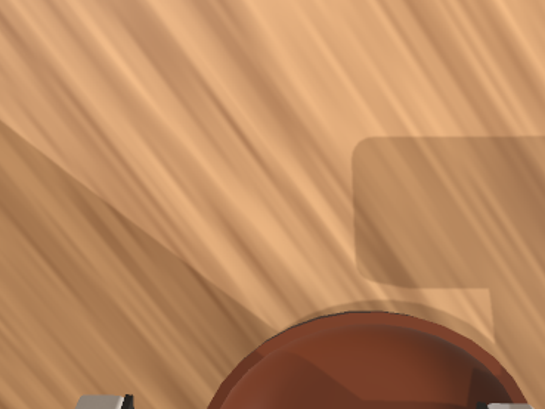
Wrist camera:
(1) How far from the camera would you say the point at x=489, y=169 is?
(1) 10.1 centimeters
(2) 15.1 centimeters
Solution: 2
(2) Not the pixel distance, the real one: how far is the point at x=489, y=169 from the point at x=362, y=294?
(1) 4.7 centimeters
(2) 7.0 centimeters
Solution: 1
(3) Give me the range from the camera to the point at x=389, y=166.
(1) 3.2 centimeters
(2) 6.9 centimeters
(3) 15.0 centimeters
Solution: 3
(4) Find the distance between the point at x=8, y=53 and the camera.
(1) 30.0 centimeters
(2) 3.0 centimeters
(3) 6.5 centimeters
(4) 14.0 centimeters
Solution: 4
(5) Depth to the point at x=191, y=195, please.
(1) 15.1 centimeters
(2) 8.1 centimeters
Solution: 1
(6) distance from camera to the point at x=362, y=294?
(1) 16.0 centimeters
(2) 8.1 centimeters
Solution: 1
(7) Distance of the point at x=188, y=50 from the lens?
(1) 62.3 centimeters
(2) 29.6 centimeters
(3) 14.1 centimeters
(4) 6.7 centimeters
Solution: 3
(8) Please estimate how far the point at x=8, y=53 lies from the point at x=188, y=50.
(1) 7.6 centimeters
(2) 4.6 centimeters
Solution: 2
